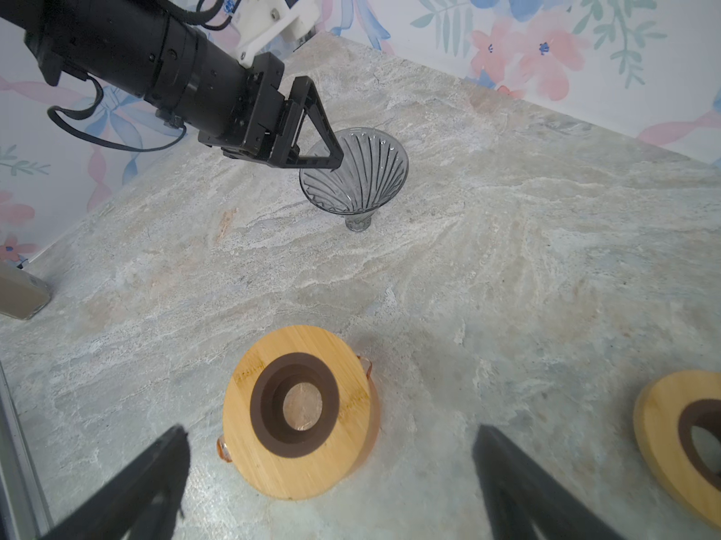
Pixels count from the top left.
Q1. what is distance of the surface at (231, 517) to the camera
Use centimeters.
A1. 25.1 cm

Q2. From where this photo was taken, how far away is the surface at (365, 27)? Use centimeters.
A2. 54.5 cm

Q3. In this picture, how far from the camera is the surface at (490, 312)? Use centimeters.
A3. 31.5 cm

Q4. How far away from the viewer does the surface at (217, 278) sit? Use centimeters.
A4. 35.8 cm

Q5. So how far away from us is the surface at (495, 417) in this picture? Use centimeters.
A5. 27.4 cm

